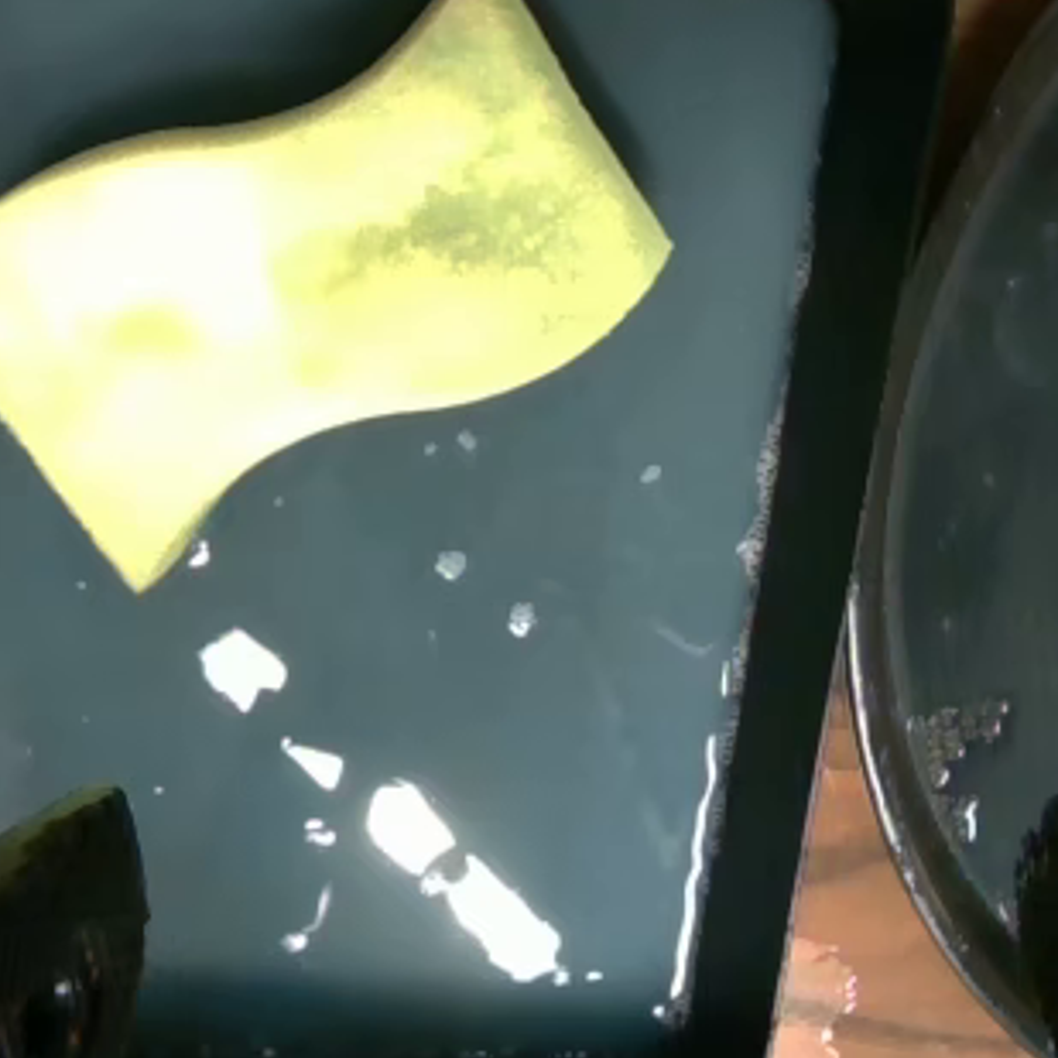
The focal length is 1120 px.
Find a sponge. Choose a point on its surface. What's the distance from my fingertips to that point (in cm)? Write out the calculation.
Where the fingertips would meet: pixel (572, 851), depth ~ 9.5 cm
Sponge: pixel (244, 285), depth ~ 19.4 cm
Forward = object depth - fingertip depth = 19.4 - 9.5 = 9.9 cm
Right of the fingertips ~ -5.8 cm
Down from the fingertips ~ -6.4 cm
Straight-line distance = sqrt(forward**2 + right**2 + down**2) = sqrt(9.9**2 + (-5.8)**2 + (-6.4)**2) = 13.1 cm
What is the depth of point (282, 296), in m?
0.20
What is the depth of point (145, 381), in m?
0.20
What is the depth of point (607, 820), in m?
0.26
